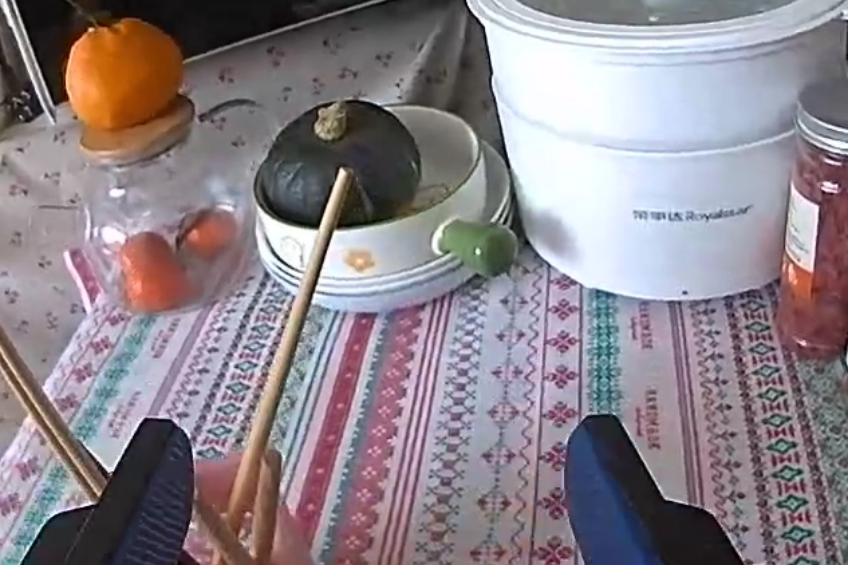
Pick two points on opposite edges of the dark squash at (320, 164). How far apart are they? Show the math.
Actual size ≈ 10.1 cm
Edge pixels: (260, 168), (419, 159)
Size in pixels = √((419 - 260)² + (168 - 159)²) = 159 px
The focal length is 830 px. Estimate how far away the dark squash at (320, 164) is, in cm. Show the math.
Depth = focal length · actual size / size in pixels = 830 · 10.1 / 159 = 52.7 cm
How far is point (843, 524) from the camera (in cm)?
32.6
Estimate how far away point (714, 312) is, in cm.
46.3
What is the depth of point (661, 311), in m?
0.476
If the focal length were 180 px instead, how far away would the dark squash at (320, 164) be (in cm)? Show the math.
Depth = focal length · actual size / size in pixels = 180 · 10.1 / 159 = 11.4 cm
